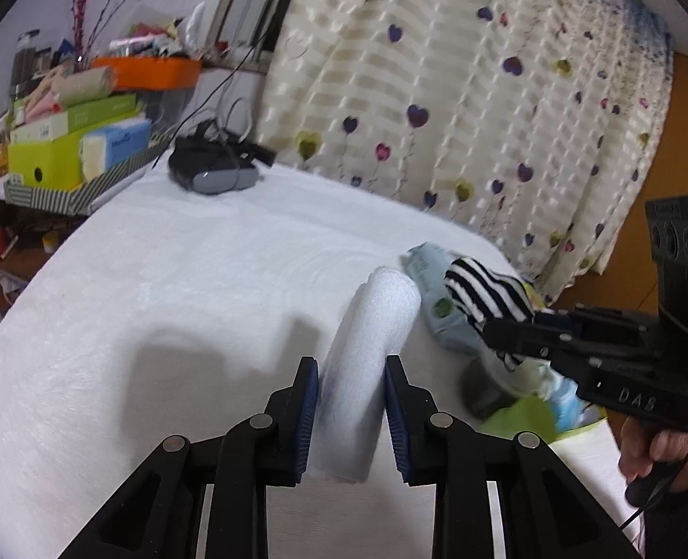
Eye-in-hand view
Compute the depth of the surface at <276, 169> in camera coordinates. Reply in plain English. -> Roughly 54.2 centimeters from the viewpoint.
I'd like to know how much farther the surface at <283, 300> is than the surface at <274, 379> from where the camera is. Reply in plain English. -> It's 7.1 centimeters deeper.
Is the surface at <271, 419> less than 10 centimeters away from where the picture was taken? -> Yes.
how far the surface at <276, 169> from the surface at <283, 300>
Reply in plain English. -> Best guess: 36.3 centimeters.
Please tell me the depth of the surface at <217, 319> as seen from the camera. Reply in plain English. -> About 23.2 centimeters.
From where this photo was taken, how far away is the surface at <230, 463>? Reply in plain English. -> 5.7 centimeters from the camera.
